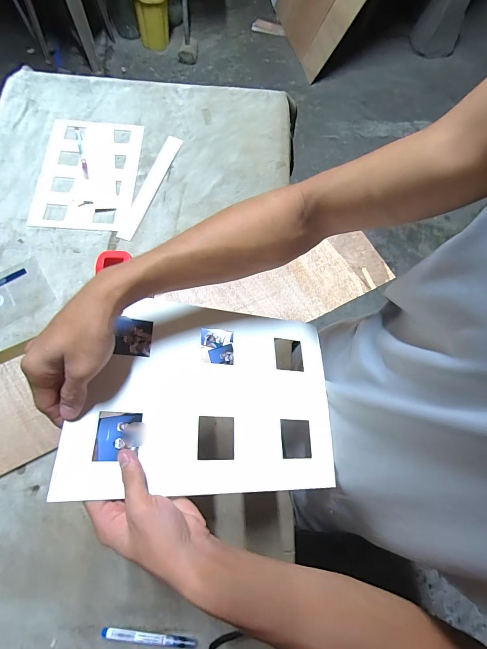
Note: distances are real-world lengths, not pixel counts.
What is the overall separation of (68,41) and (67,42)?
12 mm

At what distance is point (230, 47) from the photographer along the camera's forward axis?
6.790 feet

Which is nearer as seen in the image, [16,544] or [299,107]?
[16,544]

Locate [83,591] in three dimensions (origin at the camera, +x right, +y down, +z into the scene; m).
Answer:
(-0.242, 0.402, 0.459)

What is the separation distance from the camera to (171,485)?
11.47 inches

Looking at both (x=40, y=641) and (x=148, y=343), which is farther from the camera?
(x=40, y=641)

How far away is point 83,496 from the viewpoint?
0.869 feet

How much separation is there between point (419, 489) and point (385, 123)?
2.276 metres

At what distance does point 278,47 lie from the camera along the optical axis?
6.741 ft

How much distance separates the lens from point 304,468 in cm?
34.7

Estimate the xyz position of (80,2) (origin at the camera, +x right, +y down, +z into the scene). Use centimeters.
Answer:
(-89.9, -177.9, 168.4)

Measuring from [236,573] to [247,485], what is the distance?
7.7 centimetres

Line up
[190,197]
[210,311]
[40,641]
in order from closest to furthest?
[210,311], [40,641], [190,197]

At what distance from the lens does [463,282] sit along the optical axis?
0.644 ft

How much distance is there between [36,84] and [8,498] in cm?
93.9

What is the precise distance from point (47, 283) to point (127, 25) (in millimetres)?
2312

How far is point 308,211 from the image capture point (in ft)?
0.972

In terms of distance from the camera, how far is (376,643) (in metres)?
0.231

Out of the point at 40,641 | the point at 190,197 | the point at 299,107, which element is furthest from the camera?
the point at 299,107

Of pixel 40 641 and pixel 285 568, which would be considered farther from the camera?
pixel 40 641

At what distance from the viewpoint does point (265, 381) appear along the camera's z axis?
0.374 metres

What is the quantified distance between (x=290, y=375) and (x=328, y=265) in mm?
328

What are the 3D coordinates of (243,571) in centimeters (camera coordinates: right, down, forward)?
(0.0, 20.6, 25.3)
